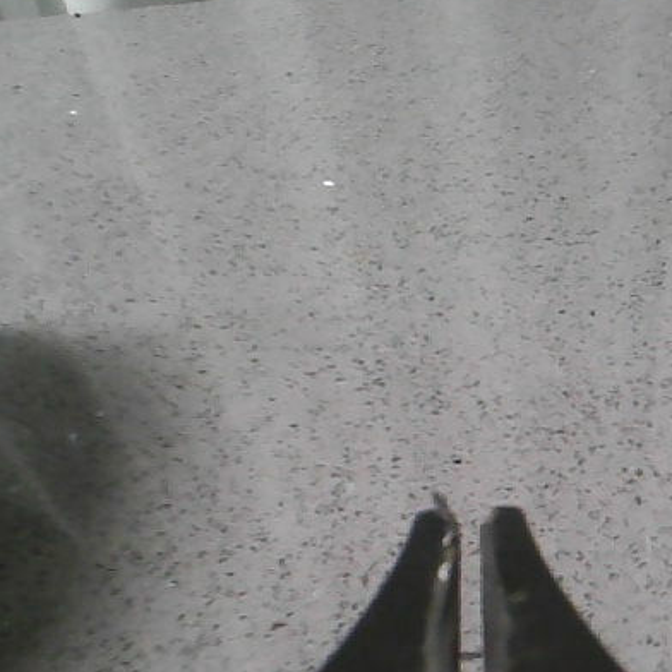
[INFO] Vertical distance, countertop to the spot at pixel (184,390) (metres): 0.000
